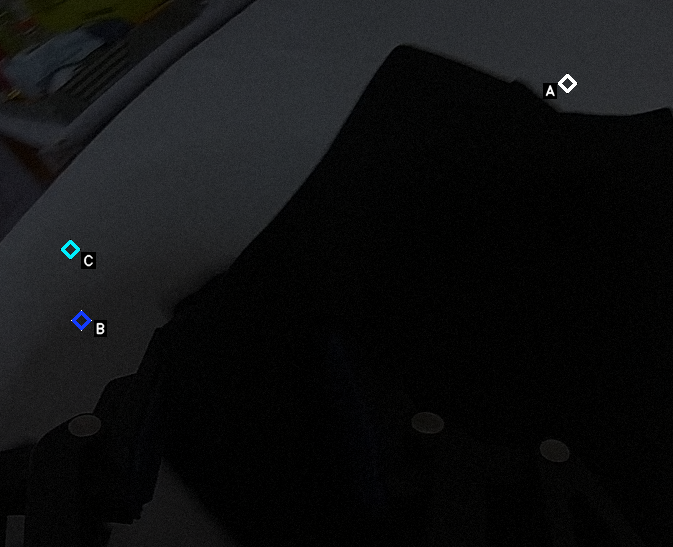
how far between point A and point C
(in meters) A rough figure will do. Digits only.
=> 0.30
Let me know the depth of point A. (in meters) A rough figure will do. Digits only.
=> 0.21
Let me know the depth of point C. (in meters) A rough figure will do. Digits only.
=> 0.22
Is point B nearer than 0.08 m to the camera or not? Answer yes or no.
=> no
